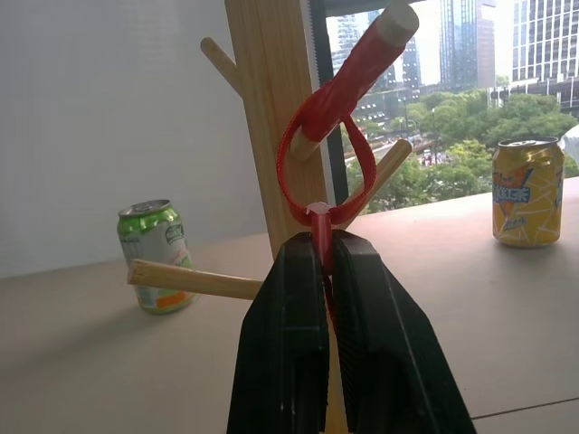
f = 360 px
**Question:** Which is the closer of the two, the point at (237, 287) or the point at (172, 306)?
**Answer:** the point at (237, 287)

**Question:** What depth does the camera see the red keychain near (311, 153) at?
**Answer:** 12.2 cm

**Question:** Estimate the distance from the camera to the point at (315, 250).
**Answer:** 8.7 cm

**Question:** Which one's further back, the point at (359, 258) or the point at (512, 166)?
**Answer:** the point at (512, 166)

